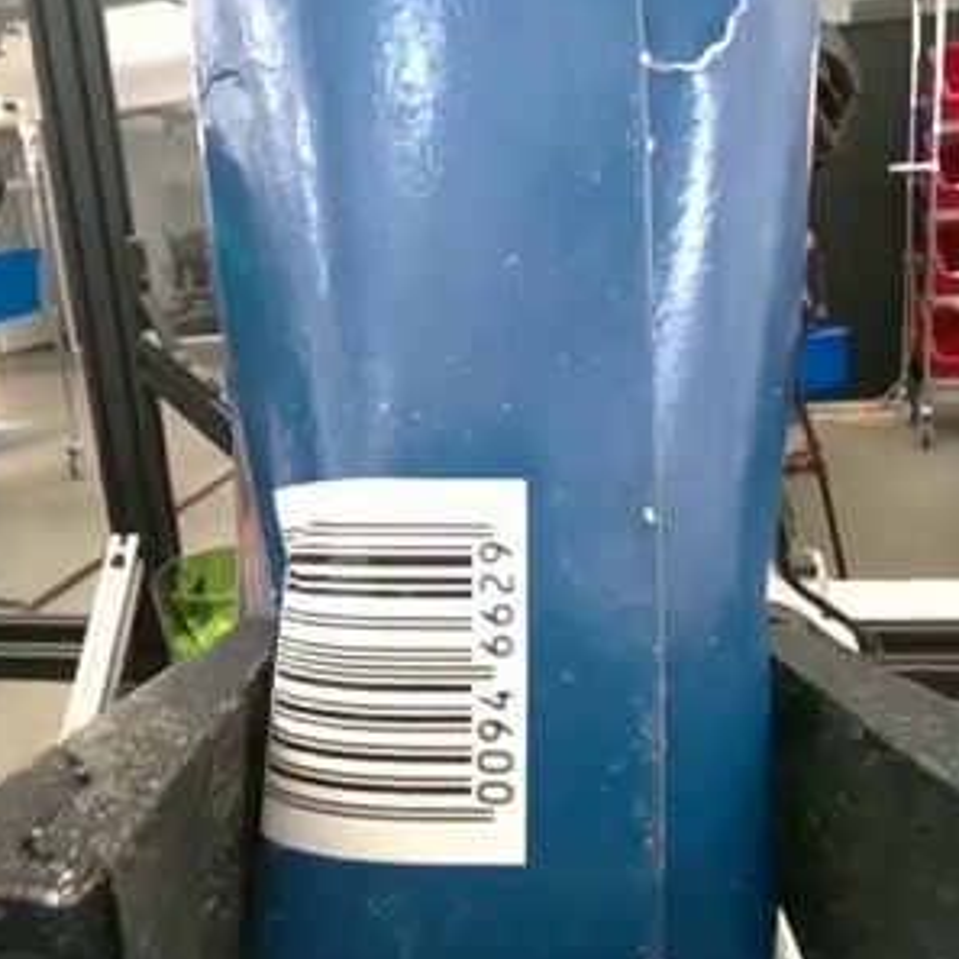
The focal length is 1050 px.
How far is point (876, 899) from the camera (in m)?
0.08
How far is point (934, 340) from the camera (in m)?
3.54
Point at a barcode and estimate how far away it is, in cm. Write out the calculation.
Pixel: (395, 708)
Edge pixels: (395, 479), (395, 863)
Span in pixels = 863 - 479 = 384 px
True span ≈ 3.0 cm
Depth = focal length × true span / span in pixels = 1050 × 3.0 / 384 = 8.2 cm
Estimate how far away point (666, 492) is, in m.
0.08
